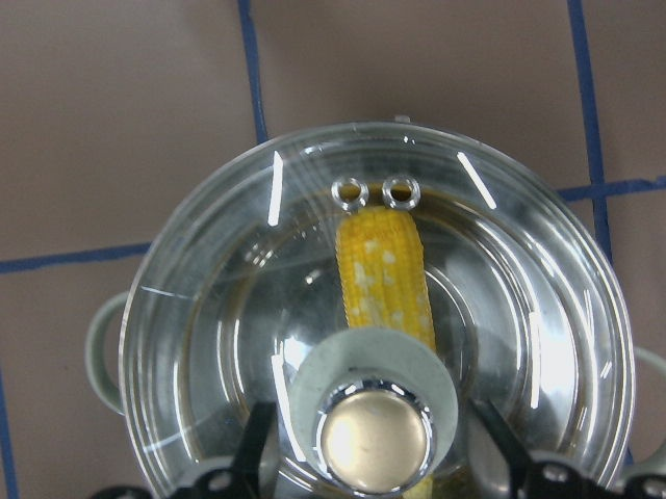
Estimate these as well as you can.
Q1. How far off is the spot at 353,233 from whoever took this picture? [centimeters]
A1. 27.7

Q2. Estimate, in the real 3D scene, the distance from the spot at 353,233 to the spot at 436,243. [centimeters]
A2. 5.7

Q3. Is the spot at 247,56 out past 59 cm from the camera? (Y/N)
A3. N

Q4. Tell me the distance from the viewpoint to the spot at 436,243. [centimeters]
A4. 29.9

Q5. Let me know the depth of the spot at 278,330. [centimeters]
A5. 32.2

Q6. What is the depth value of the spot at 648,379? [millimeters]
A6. 352

